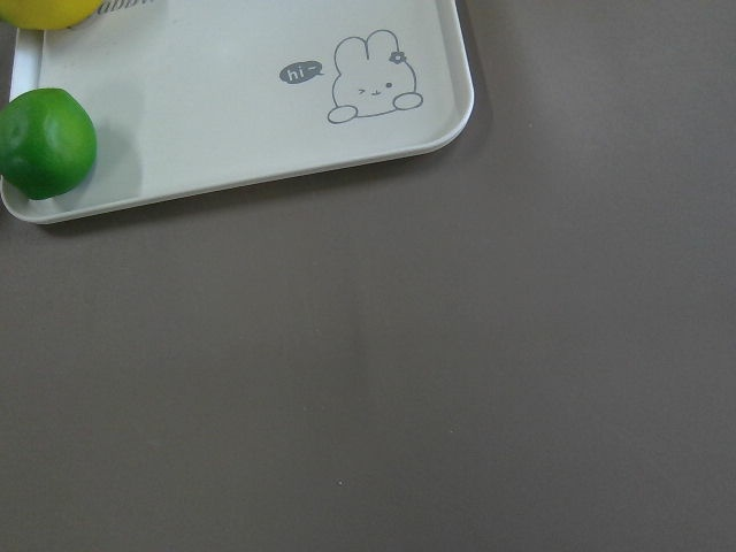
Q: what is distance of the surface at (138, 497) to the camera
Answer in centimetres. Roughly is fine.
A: The camera is 29 cm from the surface at (138, 497).
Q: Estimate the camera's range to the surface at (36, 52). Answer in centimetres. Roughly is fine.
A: 39 cm from the camera.
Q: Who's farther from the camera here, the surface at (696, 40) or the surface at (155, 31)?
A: Probably the surface at (155, 31).
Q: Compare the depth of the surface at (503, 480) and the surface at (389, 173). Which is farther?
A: The surface at (389, 173) is more distant.
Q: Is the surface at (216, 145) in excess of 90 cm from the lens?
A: no
